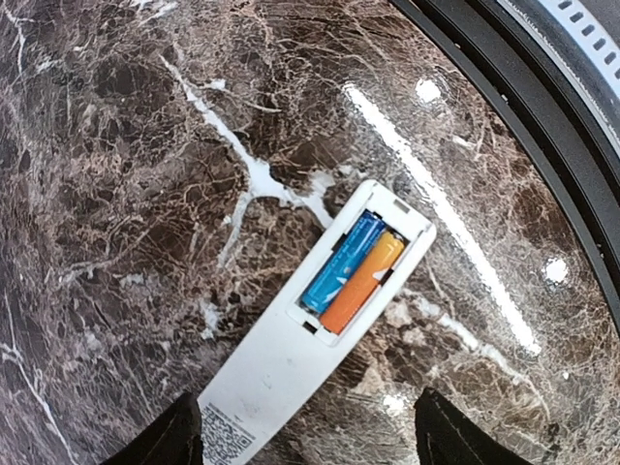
> What is the depth value of the spot at pixel (537, 255) in inches? Leave out the unit.
5
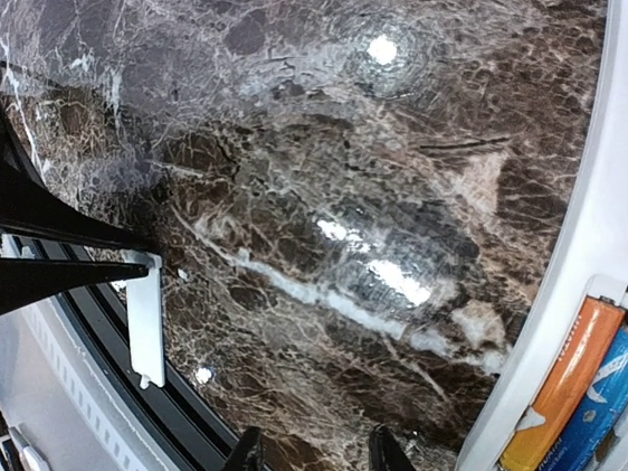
> What is the depth value of the spot at pixel (10, 377) in inches? Leave out the unit.
13
